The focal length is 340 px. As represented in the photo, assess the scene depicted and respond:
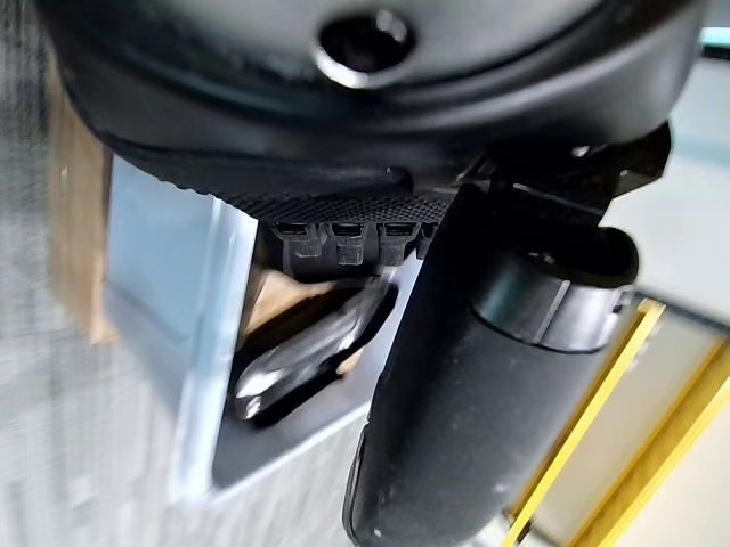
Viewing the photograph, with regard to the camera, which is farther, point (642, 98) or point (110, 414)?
point (110, 414)

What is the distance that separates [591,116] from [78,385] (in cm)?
83.5

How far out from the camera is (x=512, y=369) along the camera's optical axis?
6.1 centimetres

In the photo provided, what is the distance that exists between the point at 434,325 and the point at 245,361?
0.366m

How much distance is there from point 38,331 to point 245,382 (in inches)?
16.28

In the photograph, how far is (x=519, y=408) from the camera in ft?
0.212

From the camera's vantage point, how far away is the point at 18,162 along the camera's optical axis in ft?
1.435

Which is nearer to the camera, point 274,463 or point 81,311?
point 274,463

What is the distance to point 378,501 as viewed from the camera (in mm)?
89

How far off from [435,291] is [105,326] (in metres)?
0.566

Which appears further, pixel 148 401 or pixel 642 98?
pixel 148 401

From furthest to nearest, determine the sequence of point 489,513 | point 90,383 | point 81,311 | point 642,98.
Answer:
1. point 90,383
2. point 81,311
3. point 489,513
4. point 642,98

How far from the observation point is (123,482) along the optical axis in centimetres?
78.7

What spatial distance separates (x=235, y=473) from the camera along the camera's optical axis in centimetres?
36.7

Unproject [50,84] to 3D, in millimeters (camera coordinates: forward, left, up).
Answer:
(431, 421, 262)

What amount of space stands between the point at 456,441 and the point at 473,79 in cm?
6.4

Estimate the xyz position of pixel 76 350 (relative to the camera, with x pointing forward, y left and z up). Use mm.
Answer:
(594, 523, -104)

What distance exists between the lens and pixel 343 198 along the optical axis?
82 mm

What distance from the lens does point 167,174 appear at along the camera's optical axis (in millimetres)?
64

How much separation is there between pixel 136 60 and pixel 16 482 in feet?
2.982

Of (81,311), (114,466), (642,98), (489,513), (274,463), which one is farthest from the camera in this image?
(114,466)

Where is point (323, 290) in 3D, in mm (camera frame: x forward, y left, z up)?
(454, 76, -1)

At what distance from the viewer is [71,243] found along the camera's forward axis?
0.507 meters
